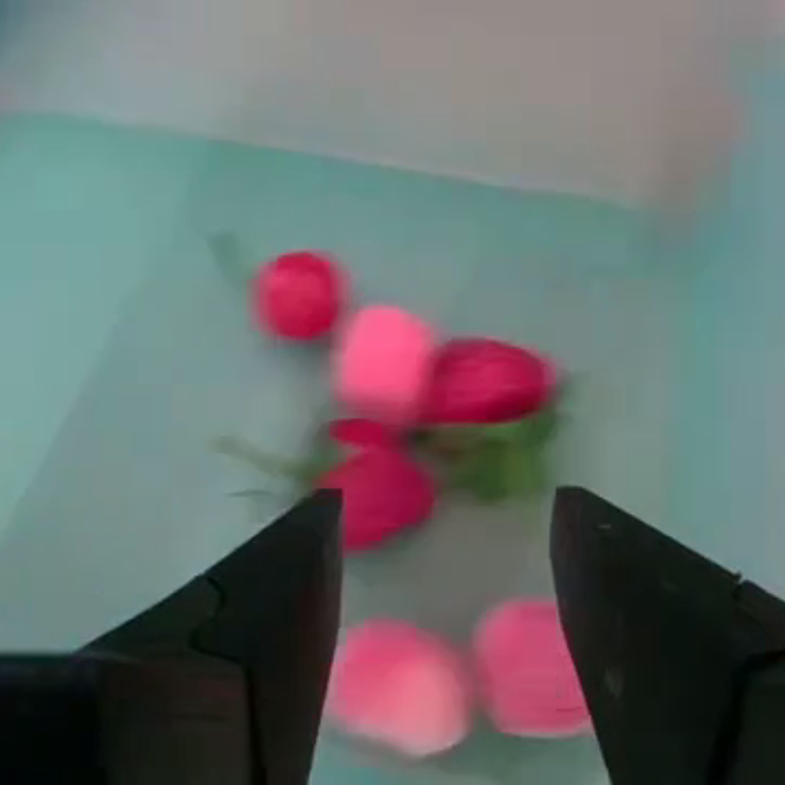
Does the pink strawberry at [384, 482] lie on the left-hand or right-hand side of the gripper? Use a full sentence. From the hand's current position, the pink strawberry at [384, 482] is to the left.
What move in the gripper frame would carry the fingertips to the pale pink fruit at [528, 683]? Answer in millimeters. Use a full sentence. Move the gripper 18 mm right, 46 mm down and 17 mm forward.
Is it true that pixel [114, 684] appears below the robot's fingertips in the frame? Yes.
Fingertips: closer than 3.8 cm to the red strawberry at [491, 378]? No.
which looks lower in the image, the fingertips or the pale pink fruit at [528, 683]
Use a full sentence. In the image, the pale pink fruit at [528, 683] appears lower than the fingertips.
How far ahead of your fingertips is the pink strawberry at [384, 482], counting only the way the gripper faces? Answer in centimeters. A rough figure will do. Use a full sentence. Measured along the approach axis, the fingertips are short of the pink strawberry at [384, 482] by 5 cm.
